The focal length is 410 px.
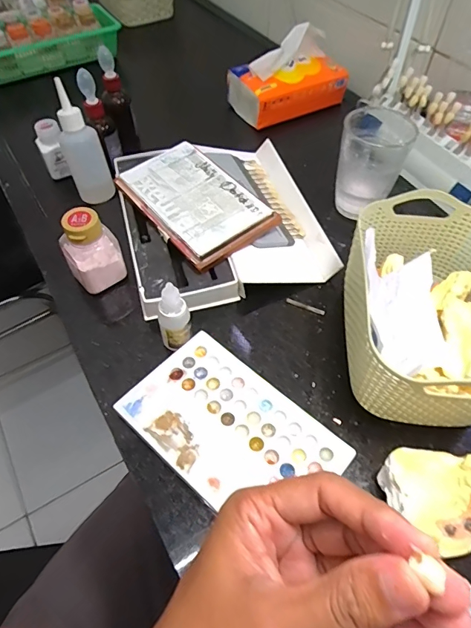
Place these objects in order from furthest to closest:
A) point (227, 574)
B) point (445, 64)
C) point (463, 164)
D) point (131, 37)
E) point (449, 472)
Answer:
point (131, 37) > point (445, 64) > point (463, 164) > point (449, 472) > point (227, 574)

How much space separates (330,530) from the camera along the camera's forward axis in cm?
17.6

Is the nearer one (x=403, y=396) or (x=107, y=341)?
(x=403, y=396)

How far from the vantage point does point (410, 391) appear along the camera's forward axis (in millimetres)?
257

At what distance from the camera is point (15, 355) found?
1163 millimetres

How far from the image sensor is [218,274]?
1.214 ft

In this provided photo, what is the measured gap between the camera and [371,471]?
0.29m

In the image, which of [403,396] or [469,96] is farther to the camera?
[469,96]

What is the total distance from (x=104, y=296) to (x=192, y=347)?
10.5 cm

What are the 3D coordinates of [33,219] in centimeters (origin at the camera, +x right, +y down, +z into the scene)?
(-24.9, -11.7, 50.9)

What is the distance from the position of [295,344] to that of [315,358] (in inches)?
0.83

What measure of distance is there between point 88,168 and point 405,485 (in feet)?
1.60

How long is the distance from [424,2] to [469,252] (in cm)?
31.3

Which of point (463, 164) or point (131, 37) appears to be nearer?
point (463, 164)

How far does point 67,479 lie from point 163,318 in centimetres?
116.1

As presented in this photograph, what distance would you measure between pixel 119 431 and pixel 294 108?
57.2cm

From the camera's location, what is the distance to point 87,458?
50.33 inches

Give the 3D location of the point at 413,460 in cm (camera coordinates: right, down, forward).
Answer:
(11.6, 9.6, 27.0)

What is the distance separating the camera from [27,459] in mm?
1192

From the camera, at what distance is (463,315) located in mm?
306

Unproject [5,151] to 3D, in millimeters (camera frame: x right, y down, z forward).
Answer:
(-342, -243, 615)

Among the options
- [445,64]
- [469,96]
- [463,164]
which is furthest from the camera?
[445,64]

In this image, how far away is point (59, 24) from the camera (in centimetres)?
73.7
